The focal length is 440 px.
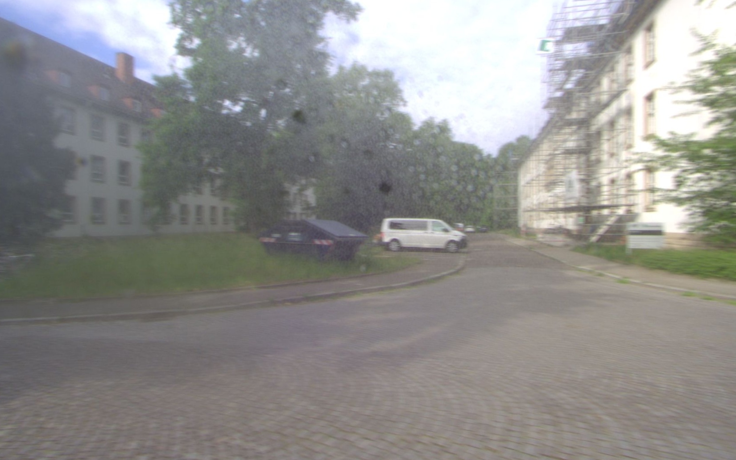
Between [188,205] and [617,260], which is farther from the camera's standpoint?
[188,205]

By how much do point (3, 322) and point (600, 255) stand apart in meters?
20.9

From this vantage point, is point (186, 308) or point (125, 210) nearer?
point (186, 308)

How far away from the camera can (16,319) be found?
7.66 m

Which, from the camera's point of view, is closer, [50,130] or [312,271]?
[312,271]

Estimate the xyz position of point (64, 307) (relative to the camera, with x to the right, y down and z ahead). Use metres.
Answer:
(-6.07, 1.49, 8.51)

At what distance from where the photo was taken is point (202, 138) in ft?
99.4

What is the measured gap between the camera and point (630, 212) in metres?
25.1

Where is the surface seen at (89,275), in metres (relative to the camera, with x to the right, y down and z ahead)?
(-6.90, 1.09, 10.53)

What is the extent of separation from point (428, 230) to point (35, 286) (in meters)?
19.9

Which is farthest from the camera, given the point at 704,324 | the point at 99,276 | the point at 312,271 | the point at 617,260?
the point at 617,260

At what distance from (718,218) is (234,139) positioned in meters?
31.2

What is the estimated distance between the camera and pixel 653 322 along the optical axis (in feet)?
23.2

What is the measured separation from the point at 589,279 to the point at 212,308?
429 inches

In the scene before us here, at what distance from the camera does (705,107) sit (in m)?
14.9

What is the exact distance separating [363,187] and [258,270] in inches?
1413

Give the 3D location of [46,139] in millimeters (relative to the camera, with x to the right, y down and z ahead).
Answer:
(-15985, -4319, 21050)

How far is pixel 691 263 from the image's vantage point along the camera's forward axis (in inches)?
513

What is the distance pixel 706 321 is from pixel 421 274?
7686 millimetres

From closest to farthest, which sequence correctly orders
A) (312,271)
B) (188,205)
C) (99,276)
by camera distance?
(99,276) → (312,271) → (188,205)

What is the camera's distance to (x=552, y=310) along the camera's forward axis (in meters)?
7.92

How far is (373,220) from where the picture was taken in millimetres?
43823

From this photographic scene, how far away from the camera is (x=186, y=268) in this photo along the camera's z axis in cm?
1130
